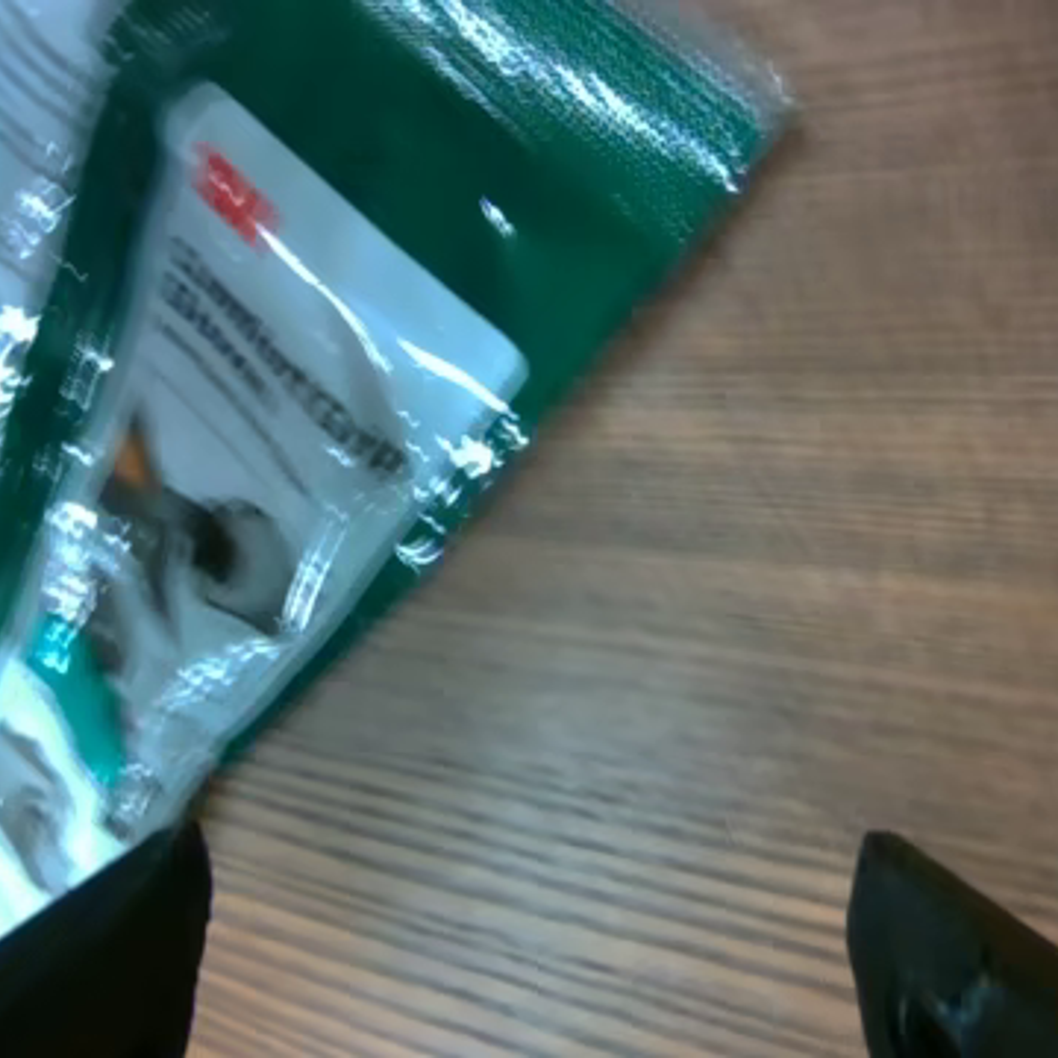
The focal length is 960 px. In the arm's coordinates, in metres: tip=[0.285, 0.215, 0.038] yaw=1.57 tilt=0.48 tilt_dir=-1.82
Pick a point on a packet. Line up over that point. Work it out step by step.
Packet: at (286, 233)
Spot straight below the gripper: (690, 668)
Gap right in the picture ≈ -0.067 m
Gap up in the picture ≈ 0.060 m
Picture right, in the arm's axes = (cos(yaw), sin(yaw)) = (cos(1.57), sin(1.57)) = (0.001, 1.000)
Picture up, in the arm's axes = (-sin(yaw), cos(yaw)) = (-1.000, 0.001)
Move = gap right · picture right + gap up · picture up = -0.067 · (0.001, 1.000) + 0.060 · (-1.000, 0.001) = (-0.060, -0.067) m
Goal = tip + move = (0.285, 0.215) + (-0.060, -0.067) = (0.225, 0.148) m
Distance to move = √((-0.060)² + (-0.067)²) = 0.090 m
Lined up already (within 0.02 m)? 0.090 ≥ 0.02, so no
